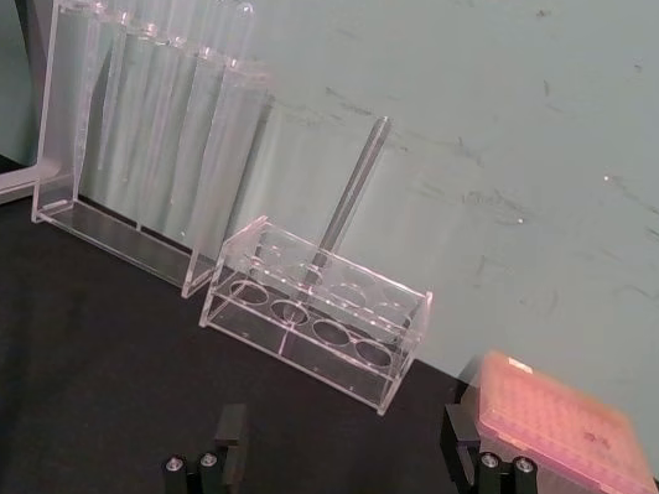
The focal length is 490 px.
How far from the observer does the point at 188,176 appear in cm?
43.6

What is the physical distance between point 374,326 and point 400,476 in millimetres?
139

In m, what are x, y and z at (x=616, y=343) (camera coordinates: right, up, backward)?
(0.226, -0.076, -0.381)

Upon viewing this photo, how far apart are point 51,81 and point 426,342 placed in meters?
0.366

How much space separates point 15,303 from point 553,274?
389 millimetres

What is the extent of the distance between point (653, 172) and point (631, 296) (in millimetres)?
94

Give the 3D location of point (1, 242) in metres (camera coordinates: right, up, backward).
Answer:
(-0.252, 0.004, -0.370)

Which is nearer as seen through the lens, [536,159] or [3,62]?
[536,159]

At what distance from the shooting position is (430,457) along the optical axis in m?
0.339

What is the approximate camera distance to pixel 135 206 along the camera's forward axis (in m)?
0.466

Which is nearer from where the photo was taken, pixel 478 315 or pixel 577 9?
pixel 577 9

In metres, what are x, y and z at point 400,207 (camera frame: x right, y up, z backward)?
(0.057, 0.032, -0.395)

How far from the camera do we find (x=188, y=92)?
0.405 metres

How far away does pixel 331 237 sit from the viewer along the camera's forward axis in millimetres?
421

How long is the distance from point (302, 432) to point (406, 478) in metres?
0.075

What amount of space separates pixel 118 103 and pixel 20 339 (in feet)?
0.739

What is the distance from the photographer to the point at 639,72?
0.320 metres

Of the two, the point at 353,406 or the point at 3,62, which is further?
the point at 3,62

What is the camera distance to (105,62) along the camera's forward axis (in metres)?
0.402

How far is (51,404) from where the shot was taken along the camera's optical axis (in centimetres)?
26.7

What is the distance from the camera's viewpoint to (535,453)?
312 mm
